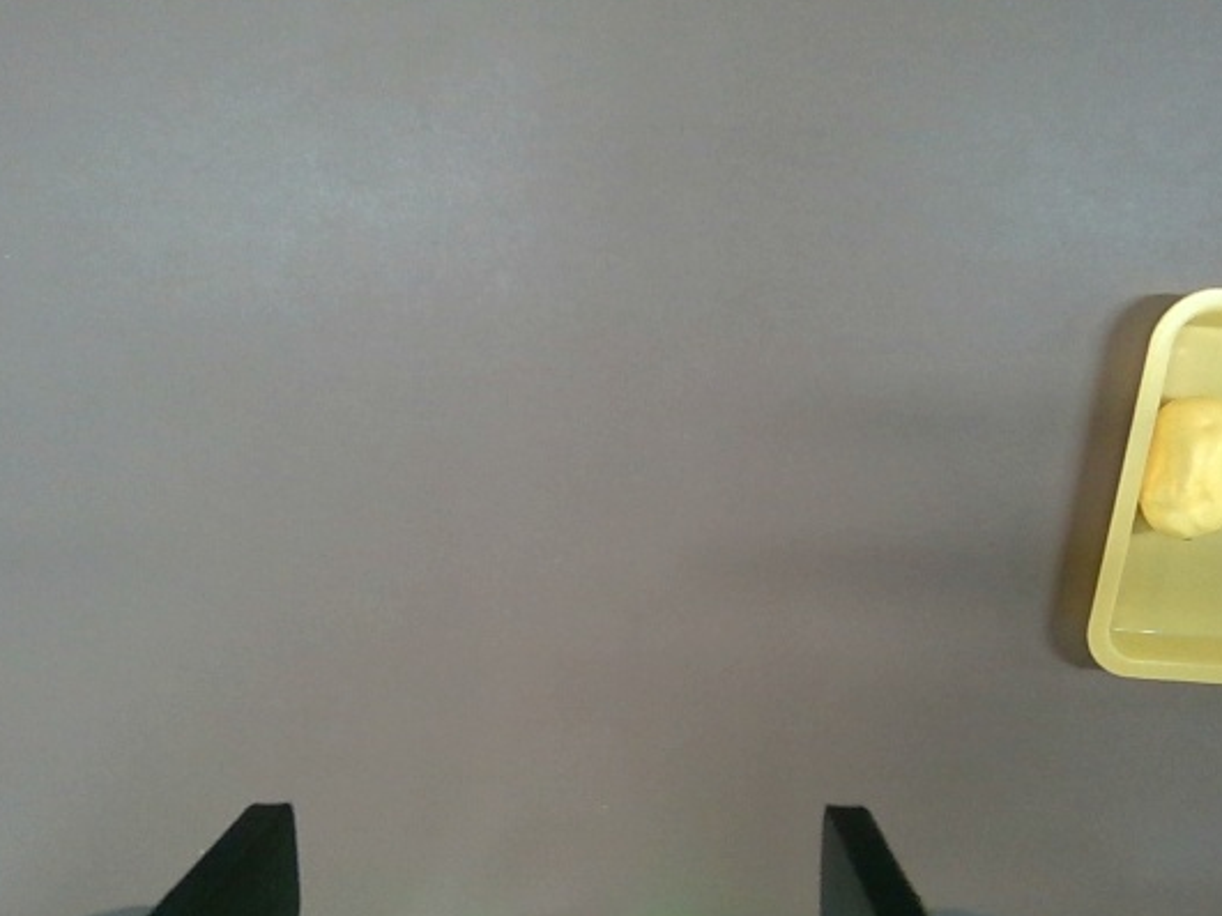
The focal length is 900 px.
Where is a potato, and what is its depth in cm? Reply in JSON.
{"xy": [1204, 443], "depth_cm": 55.9}
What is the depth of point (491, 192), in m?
0.579
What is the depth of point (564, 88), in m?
0.561
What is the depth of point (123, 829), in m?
0.717
